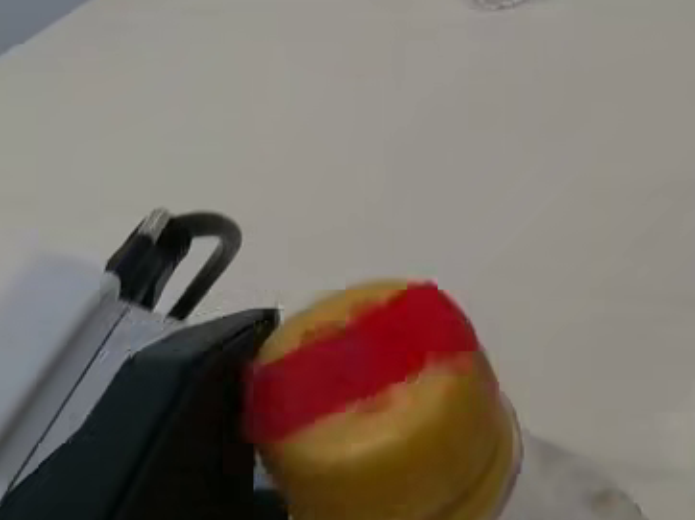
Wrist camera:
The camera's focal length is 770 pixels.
Question: Actual length of the red strip seen at (415, 330), please. (Unit: centimeters)
Answer: Roughly 2.5 centimeters.

